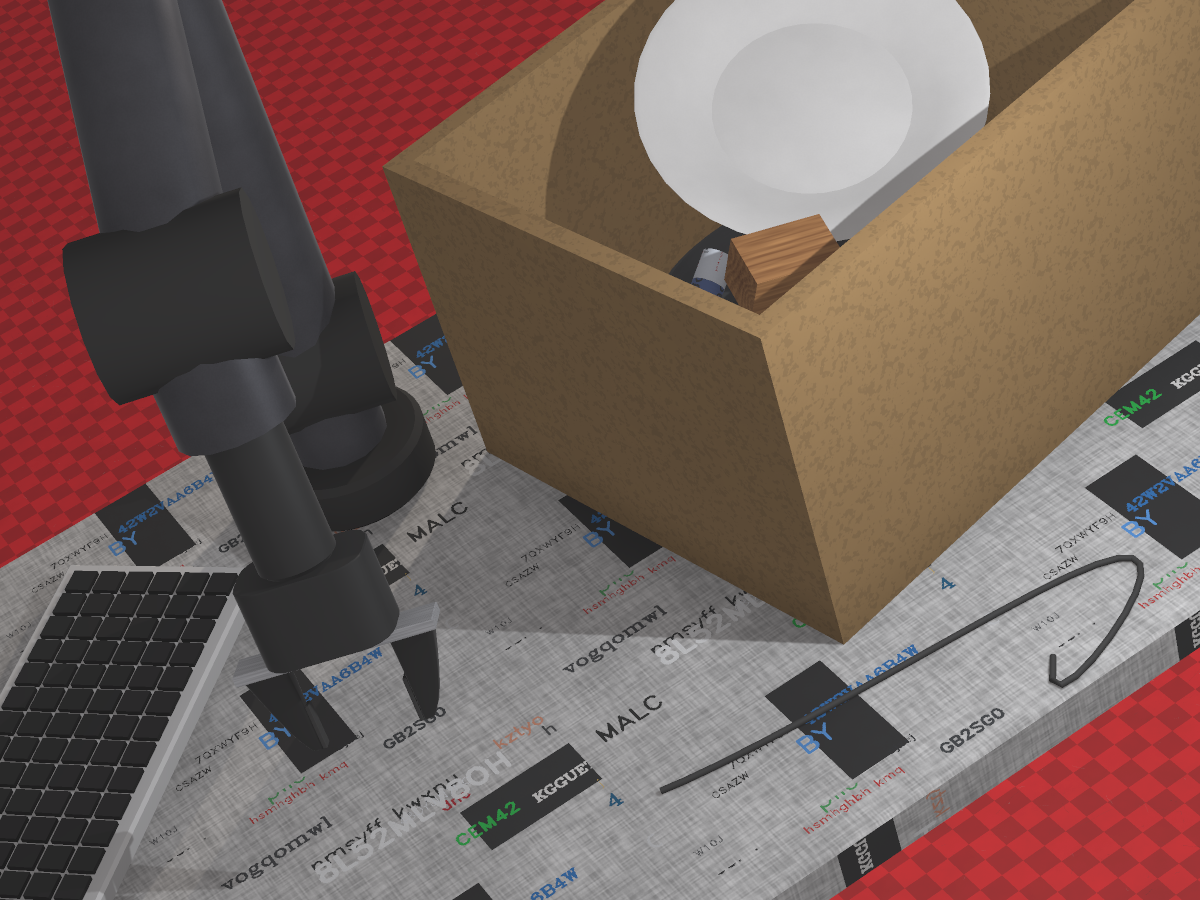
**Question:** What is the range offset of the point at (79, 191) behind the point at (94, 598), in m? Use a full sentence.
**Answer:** Compared with the point at (94, 598), the point at (79, 191) is farther from the lens by 2.12 m.

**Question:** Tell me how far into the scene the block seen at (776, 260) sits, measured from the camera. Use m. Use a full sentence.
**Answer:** The distance between the lens and the block seen at (776, 260) is 1.45 m.

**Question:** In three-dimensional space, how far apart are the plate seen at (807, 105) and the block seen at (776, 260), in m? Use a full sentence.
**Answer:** The direct distance between the plate seen at (807, 105) and the block seen at (776, 260) works out to 0.15 m.

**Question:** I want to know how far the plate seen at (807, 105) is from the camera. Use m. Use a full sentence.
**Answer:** From the viewpoint of this photo, the plate seen at (807, 105) is 1.56 m away.

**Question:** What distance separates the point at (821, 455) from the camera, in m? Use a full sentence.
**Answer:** The distance between the lens and the point at (821, 455) is 1.42 m.

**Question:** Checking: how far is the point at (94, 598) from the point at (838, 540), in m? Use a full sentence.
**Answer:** The distance of the point at (94, 598) from the point at (838, 540) is about 0.47 m.

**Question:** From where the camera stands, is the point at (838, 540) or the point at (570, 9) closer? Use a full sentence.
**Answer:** The nearer to the camera, of the point at (838, 540) and the point at (570, 9), is the point at (838, 540).

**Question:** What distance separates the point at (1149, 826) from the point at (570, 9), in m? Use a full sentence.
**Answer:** In the real scene, the point at (1149, 826) and the point at (570, 9) are separated by 1.70 m, point to point.

